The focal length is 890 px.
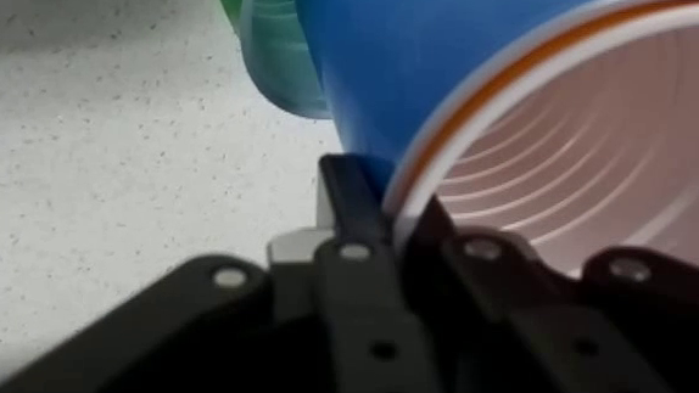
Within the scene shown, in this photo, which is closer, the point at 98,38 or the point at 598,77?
the point at 598,77

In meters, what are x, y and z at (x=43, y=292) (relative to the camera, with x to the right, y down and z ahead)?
(-0.161, 0.051, 0.457)

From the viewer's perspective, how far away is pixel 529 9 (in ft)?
0.506

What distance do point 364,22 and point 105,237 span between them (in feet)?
0.976

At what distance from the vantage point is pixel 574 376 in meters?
0.100

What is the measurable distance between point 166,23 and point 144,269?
6.45 inches

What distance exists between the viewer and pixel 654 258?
0.131 metres

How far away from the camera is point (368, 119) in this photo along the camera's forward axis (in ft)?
0.570

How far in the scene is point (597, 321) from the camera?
110mm

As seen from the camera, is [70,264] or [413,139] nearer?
[413,139]

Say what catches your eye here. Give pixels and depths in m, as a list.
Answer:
- orange cup (675,142): 0.215 m
- blue cup (456,9): 0.166 m

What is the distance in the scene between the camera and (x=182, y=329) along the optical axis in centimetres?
10.9

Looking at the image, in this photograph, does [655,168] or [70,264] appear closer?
[655,168]

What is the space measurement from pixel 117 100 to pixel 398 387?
1.033 ft

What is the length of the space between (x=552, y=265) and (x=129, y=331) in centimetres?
14.3

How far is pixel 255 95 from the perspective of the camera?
0.424 meters

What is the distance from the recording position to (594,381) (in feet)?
0.326

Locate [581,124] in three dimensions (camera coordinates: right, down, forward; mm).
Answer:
(56, -18, 231)
